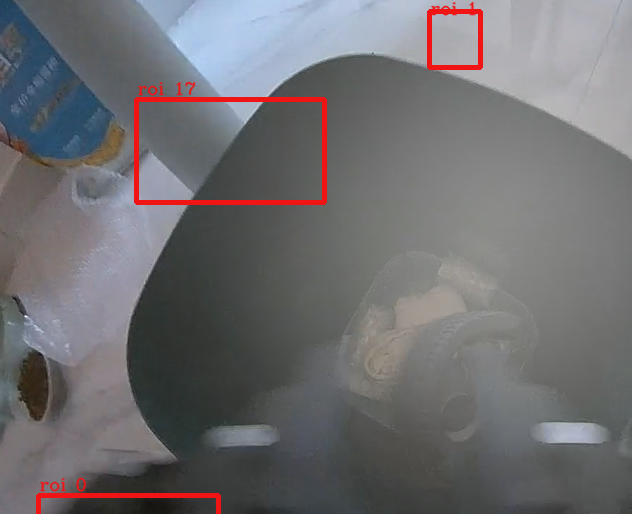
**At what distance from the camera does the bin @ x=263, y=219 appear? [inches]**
The camera is 10.3 inches from the bin @ x=263, y=219.

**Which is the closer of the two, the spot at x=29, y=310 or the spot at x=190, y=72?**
Going with the spot at x=190, y=72.

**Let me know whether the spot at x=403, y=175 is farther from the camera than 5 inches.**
Yes

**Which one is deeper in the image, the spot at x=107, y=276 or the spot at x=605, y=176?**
The more distant is the spot at x=107, y=276.

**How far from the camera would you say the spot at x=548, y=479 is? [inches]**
2.5 inches from the camera.

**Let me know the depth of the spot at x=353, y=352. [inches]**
Close to 16.9 inches.

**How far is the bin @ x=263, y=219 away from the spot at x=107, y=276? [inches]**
~16.6 inches

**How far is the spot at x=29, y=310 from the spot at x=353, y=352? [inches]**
Around 21.7 inches, point to point.

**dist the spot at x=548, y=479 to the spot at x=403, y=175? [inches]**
They're about 10.6 inches apart.

